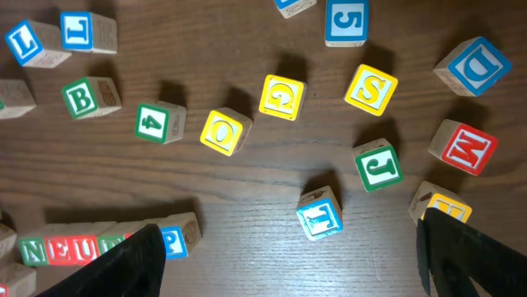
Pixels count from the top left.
**Would it be wrong to say the blue-lettered cube at (346,10) is in the left half of the picture?**
yes

**Which side should I shove the blue-lettered cube at (346,10) from, right or left, so it slides out of the frame across the closer side edge?**
left

**Panning which way, right or left, would be sensible if you want the yellow cube at (373,85) centred in the shot?**
right

